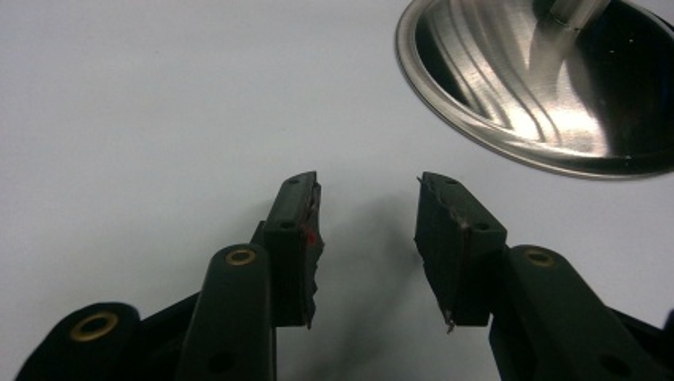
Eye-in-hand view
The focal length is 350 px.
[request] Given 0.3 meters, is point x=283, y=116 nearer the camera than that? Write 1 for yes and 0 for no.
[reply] 1
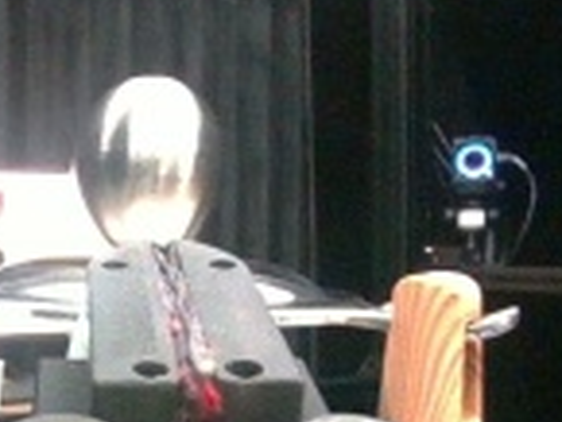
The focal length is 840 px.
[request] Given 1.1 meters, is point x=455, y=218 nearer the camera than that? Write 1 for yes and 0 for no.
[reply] 0
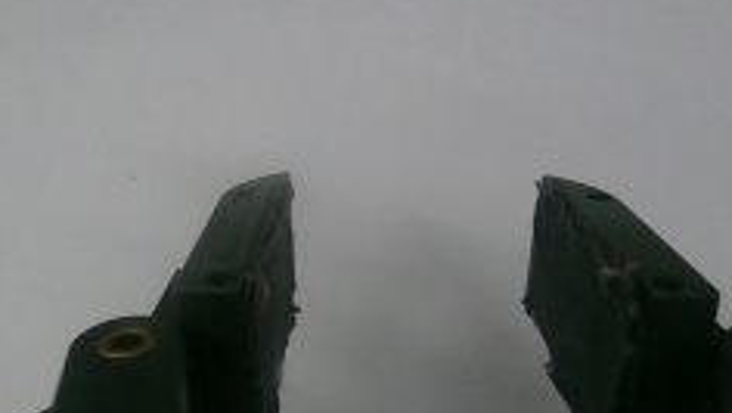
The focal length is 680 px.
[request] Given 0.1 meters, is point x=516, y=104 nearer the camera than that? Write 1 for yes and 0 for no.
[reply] 0
